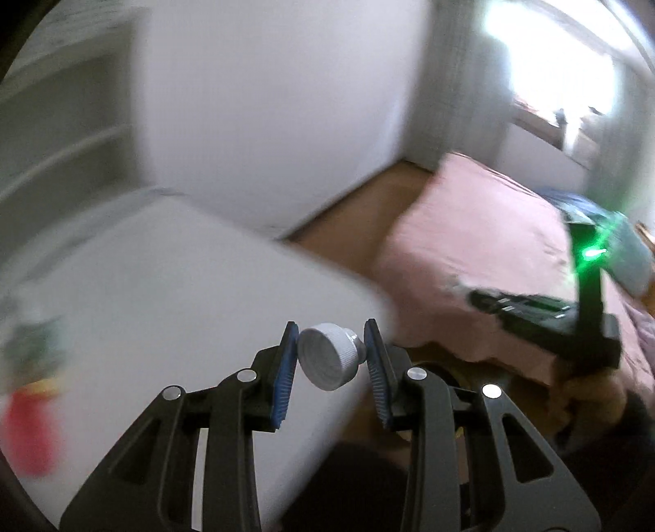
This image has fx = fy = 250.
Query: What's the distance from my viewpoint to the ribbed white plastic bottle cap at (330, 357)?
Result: As far as I can tell, the ribbed white plastic bottle cap at (330, 357) is 9.5 centimetres from the camera.
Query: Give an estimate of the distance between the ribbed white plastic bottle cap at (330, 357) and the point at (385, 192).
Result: The actual distance between the ribbed white plastic bottle cap at (330, 357) and the point at (385, 192) is close to 202.7 centimetres.
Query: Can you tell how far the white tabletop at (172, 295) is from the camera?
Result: Seen from the camera, the white tabletop at (172, 295) lies at a depth of 19.9 centimetres.
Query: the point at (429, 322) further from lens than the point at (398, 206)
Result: no
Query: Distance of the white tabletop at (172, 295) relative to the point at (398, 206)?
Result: Between the point at (398, 206) and the white tabletop at (172, 295), the distance is 180.1 centimetres.
